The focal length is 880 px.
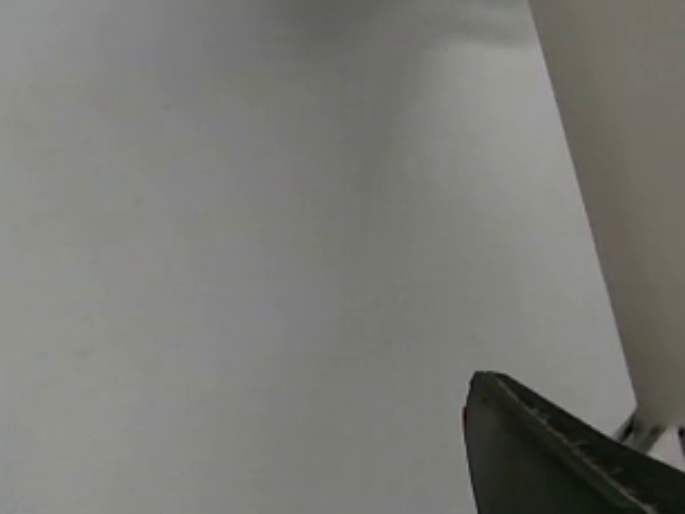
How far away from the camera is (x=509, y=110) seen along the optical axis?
2.193 ft

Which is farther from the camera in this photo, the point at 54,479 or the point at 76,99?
the point at 76,99

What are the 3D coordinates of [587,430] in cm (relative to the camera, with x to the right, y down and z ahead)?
(3.1, 2.2, 11.5)

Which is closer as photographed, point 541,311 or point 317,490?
point 317,490

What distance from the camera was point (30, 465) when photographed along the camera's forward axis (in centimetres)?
28.3

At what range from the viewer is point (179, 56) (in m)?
0.383

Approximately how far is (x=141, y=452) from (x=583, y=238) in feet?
1.660

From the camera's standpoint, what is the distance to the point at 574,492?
0.099 meters

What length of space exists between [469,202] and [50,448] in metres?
0.362

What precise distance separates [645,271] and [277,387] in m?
0.490

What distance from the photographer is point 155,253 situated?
34.8 cm

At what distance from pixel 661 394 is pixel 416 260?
40.2 centimetres

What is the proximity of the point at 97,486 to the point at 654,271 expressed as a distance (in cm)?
60.4

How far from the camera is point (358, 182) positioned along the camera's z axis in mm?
481

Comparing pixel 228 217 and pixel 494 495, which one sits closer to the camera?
pixel 494 495

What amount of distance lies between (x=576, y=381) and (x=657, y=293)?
6.36 inches

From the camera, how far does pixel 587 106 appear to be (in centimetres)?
77.3

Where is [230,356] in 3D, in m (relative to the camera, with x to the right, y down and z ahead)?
(-0.048, 0.043, 0.373)

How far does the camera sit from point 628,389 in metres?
0.761

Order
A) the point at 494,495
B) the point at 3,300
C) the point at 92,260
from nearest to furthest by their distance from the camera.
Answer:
the point at 494,495 → the point at 3,300 → the point at 92,260

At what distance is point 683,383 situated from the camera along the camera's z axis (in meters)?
0.800

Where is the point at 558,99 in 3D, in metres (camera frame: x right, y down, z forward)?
(0.183, -0.134, 0.776)

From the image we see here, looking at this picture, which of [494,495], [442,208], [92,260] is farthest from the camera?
[442,208]
